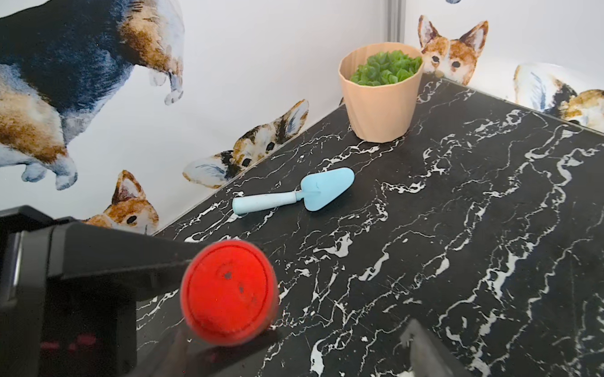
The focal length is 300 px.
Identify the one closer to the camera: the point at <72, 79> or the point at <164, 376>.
Between the point at <72, 79> and the point at <164, 376>, the one that comes first in depth is the point at <164, 376>.
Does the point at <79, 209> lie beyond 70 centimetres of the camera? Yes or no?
No
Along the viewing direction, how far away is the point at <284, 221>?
The camera sees the point at <284, 221> at a depth of 47.8 centimetres.
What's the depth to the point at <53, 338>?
The point at <53, 338> is at a depth of 10.0 centimetres.
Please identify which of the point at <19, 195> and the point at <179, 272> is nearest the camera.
The point at <19, 195> and the point at <179, 272> differ in depth, and the closer of them is the point at <179, 272>.
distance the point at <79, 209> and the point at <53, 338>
Measured point to point, the point at <79, 209> and the point at <53, 338> are 45.5 centimetres apart.
